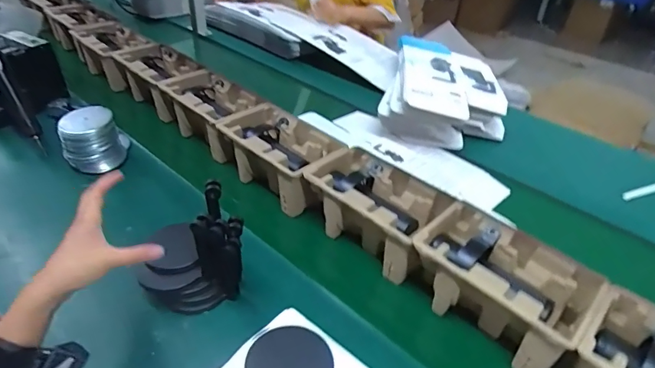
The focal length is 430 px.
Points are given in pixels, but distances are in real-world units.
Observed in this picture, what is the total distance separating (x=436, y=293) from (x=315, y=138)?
1.203ft

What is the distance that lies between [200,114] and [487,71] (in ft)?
2.690

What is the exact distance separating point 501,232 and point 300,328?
0.322 m

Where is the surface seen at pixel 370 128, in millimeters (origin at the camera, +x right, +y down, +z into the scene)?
(103, -132, 1029)

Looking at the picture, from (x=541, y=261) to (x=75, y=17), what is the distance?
1.403m

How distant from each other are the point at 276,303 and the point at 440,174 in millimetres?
473

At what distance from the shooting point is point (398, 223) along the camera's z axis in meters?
0.654

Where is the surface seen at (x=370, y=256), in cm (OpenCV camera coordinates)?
(7.1, 12.0, 70.9)

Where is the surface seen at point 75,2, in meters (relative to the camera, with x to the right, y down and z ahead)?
(-0.801, -0.578, 1.369)

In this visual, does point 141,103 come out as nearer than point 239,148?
No

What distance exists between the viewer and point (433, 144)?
97.9 centimetres

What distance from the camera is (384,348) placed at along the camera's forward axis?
1.833 ft

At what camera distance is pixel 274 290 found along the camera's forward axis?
2.085 ft

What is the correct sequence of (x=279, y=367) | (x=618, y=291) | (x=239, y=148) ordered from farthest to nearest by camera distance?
(x=239, y=148) > (x=618, y=291) > (x=279, y=367)

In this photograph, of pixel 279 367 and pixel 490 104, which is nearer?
pixel 279 367

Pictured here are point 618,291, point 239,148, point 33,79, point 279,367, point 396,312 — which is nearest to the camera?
point 279,367

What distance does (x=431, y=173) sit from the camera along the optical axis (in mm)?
921

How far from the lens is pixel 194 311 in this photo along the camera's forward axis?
600 mm

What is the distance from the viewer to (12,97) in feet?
2.911

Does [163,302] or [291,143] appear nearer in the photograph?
[163,302]

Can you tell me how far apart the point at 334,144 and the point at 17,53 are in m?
0.771

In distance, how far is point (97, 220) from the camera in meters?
0.466

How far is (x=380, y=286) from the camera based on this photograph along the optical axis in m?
0.673
